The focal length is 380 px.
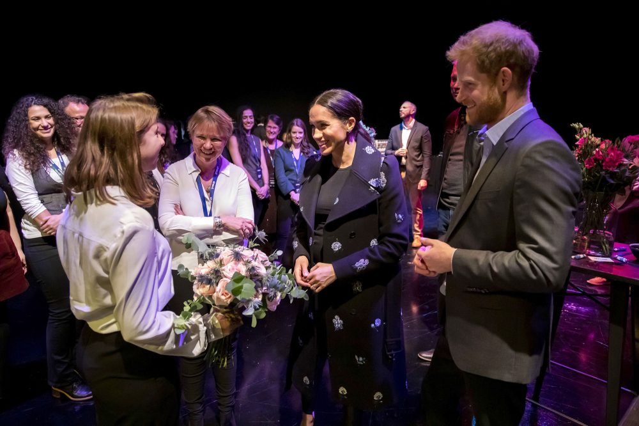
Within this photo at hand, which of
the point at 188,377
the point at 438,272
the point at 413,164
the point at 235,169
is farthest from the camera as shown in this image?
the point at 413,164

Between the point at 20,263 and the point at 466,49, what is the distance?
264 centimetres

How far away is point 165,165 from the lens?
359 cm

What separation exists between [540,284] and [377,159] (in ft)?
3.04

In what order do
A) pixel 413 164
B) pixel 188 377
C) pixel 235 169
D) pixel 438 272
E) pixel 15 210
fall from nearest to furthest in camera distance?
pixel 438 272 → pixel 188 377 → pixel 235 169 → pixel 15 210 → pixel 413 164

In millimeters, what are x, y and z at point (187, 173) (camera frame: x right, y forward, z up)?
(-718, 2082, 217)

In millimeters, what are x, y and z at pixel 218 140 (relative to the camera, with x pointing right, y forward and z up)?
(-545, 2070, 393)

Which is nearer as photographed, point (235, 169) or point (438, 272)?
point (438, 272)

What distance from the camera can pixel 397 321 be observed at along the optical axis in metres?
1.86

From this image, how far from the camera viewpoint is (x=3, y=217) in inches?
92.7

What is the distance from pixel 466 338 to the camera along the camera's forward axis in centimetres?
131

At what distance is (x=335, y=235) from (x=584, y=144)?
4.71ft

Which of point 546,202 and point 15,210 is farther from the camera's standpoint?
point 15,210

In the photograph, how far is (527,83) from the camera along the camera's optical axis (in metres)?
1.23

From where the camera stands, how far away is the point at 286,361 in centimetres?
291

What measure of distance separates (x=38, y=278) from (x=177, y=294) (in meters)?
1.20

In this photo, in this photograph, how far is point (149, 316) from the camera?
1.11 meters

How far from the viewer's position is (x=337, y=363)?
1861mm

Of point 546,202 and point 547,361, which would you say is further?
point 547,361

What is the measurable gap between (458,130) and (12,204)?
14.5 ft

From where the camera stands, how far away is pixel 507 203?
3.86ft

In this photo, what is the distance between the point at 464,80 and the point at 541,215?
497mm

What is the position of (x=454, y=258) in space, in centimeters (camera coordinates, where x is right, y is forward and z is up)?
(44, 124, -15)
